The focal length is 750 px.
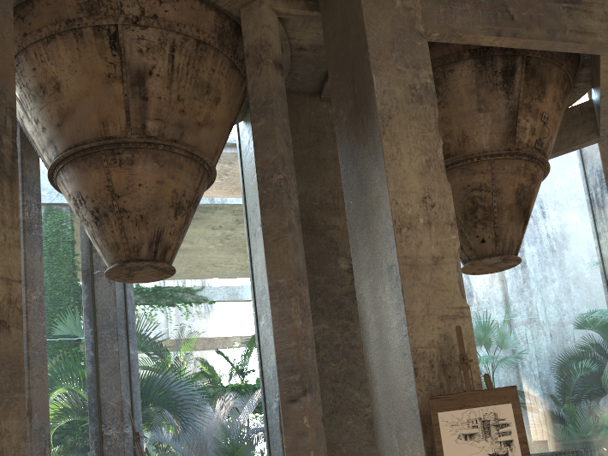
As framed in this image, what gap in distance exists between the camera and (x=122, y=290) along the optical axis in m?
11.5

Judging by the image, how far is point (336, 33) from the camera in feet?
26.6

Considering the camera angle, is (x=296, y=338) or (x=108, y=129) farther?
(x=108, y=129)

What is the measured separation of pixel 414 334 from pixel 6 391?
3659mm

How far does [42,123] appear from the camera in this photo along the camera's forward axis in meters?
8.81

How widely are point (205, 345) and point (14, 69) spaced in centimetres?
4475

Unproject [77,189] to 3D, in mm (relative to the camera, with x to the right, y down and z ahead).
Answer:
(-2580, -418, 8775)

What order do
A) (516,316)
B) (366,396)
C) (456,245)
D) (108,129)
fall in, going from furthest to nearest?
(516,316) > (366,396) > (108,129) > (456,245)

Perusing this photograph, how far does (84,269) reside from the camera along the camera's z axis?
38.5m

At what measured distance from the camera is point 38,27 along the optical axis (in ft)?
27.9

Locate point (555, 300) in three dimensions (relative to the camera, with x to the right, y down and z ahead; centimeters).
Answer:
(1820, 522, 5396)

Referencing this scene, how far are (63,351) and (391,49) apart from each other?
40.5 meters

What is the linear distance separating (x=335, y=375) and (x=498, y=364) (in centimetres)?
4175

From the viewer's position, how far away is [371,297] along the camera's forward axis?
23.4 feet

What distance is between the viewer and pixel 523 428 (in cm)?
560

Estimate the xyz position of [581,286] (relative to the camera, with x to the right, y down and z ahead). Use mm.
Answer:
(21130, 4460, 56949)

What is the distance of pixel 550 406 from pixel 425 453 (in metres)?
50.8

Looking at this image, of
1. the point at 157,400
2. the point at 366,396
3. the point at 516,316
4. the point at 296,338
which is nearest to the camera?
the point at 296,338

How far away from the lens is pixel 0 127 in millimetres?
7528

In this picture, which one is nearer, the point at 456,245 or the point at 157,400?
the point at 456,245

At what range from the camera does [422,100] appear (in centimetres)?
721

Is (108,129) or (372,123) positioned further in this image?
(108,129)

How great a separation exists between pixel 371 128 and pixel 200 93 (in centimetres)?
260
